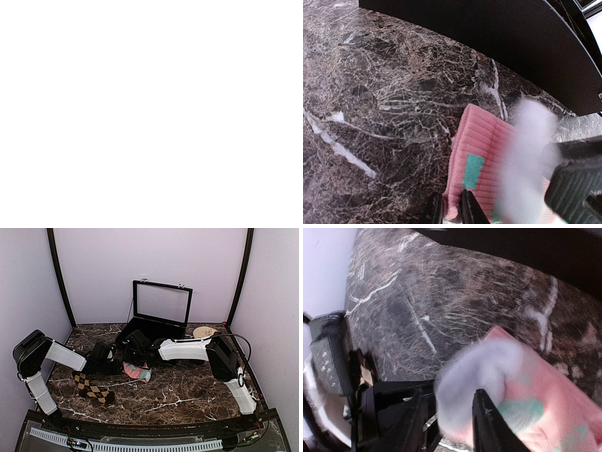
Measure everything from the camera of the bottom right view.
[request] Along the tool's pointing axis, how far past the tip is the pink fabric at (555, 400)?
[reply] 0.007 metres
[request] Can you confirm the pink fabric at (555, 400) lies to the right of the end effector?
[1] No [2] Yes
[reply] [2]
